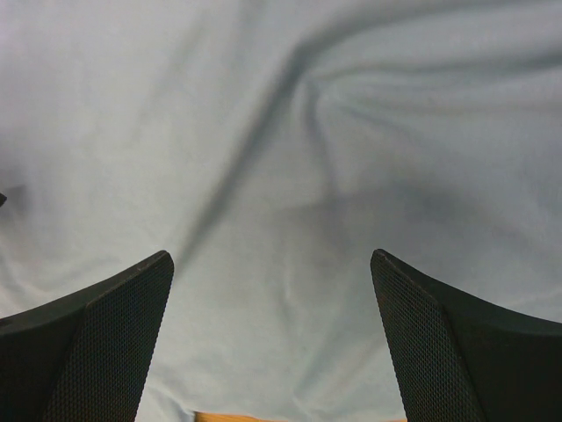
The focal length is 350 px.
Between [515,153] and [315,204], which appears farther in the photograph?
[315,204]

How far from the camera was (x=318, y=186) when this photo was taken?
0.619 feet

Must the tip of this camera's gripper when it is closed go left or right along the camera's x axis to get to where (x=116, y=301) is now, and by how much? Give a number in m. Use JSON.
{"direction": "left", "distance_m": 0.043}

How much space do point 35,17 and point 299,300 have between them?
0.845 ft

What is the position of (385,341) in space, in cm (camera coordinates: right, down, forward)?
(5.9, 7.4, 19.8)

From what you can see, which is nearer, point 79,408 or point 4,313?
point 79,408

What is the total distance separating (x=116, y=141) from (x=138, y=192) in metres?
0.038

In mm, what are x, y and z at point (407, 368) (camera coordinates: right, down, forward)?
(39, 49, 108)

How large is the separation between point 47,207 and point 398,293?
283 mm

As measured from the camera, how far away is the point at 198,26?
0.619 ft

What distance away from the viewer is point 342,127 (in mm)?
176

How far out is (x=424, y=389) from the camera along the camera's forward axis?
9.5 centimetres

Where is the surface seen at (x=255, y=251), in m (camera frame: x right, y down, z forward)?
(-0.018, 0.024, 0.215)

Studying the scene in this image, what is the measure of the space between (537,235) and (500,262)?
0.78 inches

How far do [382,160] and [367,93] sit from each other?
33 mm

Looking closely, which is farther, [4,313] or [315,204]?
[4,313]

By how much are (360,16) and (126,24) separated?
141 mm

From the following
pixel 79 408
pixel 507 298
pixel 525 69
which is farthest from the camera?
pixel 507 298

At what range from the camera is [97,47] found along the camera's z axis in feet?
0.717

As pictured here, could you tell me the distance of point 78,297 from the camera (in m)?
0.095

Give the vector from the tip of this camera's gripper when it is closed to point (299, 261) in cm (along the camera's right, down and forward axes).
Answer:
(1.6, 0.9, 5.6)

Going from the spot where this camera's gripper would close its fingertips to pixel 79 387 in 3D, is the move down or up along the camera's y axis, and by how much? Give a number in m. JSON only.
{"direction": "down", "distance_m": 0.023}

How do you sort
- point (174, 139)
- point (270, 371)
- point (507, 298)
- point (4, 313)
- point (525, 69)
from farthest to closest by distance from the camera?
point (4, 313)
point (270, 371)
point (174, 139)
point (507, 298)
point (525, 69)

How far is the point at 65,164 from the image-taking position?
256 millimetres

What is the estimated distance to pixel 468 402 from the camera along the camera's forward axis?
0.236ft

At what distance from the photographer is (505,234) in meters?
0.161

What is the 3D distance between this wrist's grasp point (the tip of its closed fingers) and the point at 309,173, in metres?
0.060
